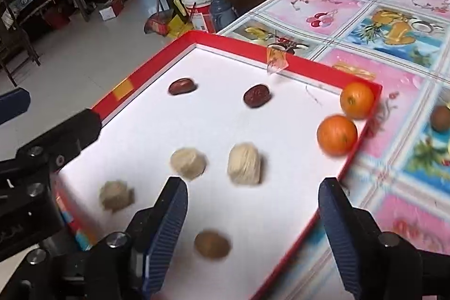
To reach the brown round fruit at <257, 96>, the orange at <335, 134> would have to move horizontally in the image, toward the left.
from the camera's view, the orange at <335, 134> is, relative to the red-rimmed white tray at <204, 298>, on the right.
The depth of the red-rimmed white tray at <204, 298> relative to the brown round fruit at <257, 96>, from the camera's perspective: closer.
For the orange at <335, 134> versus the red-rimmed white tray at <204, 298> in the camera frame, the vertical direction is up.
The vertical direction in the picture that takes the brown round fruit at <257, 96> to the red-rimmed white tray at <204, 298> is down.
